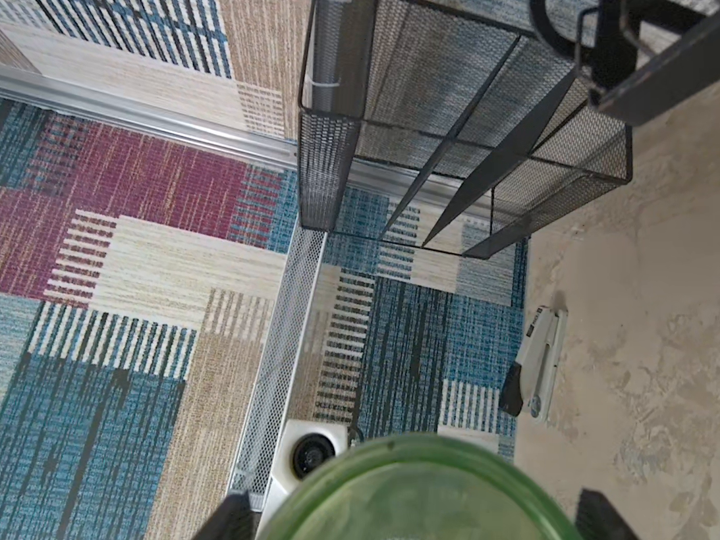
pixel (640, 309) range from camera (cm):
44.2
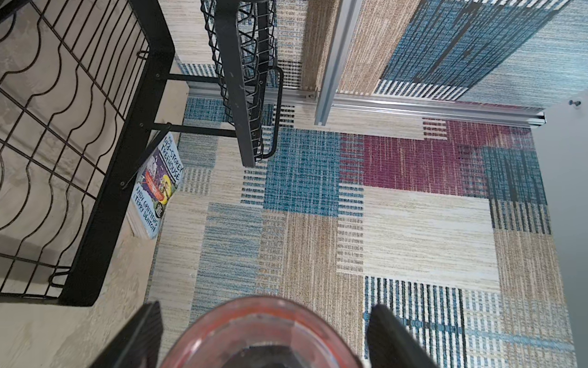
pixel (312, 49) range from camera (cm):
67.6
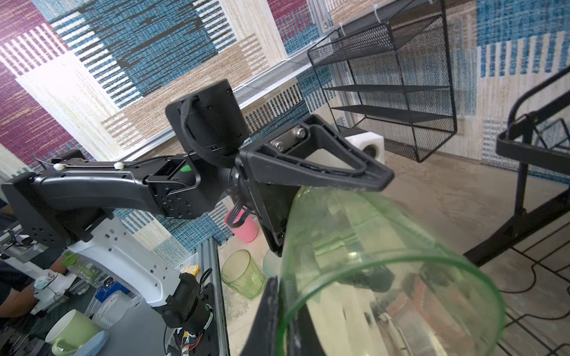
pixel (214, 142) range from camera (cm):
20.5
